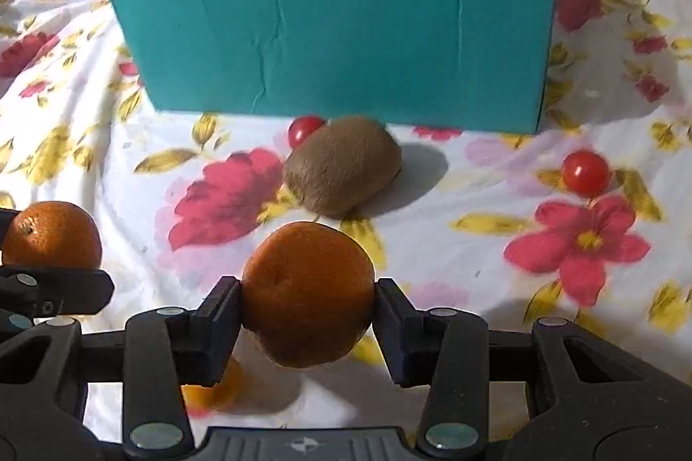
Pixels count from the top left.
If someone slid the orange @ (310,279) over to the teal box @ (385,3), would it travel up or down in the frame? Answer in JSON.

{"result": "up"}

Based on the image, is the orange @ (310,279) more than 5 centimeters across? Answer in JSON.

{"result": false}

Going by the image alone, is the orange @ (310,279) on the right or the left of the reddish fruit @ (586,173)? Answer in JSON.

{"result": "left"}

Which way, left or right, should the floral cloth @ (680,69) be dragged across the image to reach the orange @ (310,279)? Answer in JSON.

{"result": "left"}

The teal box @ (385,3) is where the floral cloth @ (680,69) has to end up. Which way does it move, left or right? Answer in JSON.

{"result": "left"}

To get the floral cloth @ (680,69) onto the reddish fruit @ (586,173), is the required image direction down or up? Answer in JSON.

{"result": "down"}

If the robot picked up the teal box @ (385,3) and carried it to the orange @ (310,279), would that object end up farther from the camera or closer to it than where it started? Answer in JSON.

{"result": "closer"}

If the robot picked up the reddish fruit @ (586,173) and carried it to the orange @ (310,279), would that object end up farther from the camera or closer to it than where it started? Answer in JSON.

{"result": "closer"}

